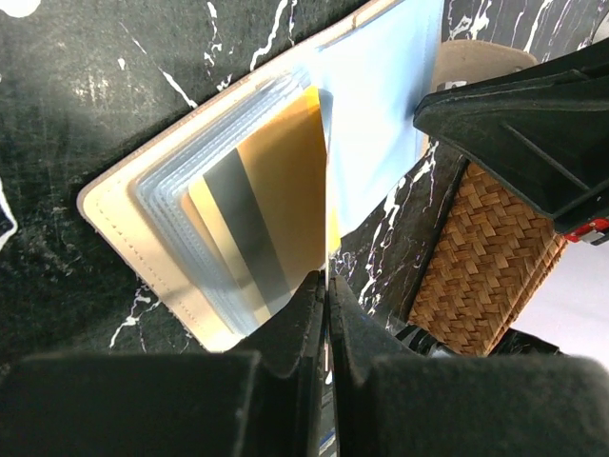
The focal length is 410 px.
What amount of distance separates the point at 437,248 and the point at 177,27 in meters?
0.289

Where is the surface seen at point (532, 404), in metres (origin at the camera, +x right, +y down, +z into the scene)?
(0.017, 0.013, 0.030)

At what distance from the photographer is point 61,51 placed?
0.087 meters

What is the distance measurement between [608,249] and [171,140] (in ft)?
2.450

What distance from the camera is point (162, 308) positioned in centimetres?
14.5

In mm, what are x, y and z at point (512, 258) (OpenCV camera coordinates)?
(157, 23, 299)

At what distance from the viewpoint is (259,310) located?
166mm

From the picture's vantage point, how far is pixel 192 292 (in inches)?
5.58

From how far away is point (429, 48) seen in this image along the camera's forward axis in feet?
0.563

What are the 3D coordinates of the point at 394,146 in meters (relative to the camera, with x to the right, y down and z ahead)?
(0.043, -0.039, 0.194)

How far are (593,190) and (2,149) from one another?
0.653 feet

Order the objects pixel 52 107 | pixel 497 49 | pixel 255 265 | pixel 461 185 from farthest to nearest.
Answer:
pixel 461 185, pixel 497 49, pixel 255 265, pixel 52 107

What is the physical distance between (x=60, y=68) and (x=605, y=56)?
18.0 cm

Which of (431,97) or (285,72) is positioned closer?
(285,72)

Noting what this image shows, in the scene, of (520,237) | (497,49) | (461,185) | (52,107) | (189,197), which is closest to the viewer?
(52,107)

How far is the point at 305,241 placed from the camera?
0.164 meters

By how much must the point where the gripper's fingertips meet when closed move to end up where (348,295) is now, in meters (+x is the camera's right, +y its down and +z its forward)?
(0.005, 0.000, -0.030)

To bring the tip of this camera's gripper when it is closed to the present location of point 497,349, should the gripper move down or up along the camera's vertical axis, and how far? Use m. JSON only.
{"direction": "down", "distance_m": 0.131}

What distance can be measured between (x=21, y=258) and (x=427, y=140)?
0.196 meters

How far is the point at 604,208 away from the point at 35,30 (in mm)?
196

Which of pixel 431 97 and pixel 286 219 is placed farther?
pixel 431 97

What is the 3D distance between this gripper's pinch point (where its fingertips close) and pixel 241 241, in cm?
3.5

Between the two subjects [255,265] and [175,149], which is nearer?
[175,149]

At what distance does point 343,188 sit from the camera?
0.178 metres

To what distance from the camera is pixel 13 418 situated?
0.105 ft

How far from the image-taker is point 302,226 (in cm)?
15.7

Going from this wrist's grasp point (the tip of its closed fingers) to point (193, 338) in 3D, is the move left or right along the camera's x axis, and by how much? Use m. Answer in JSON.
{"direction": "left", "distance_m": 0.052}
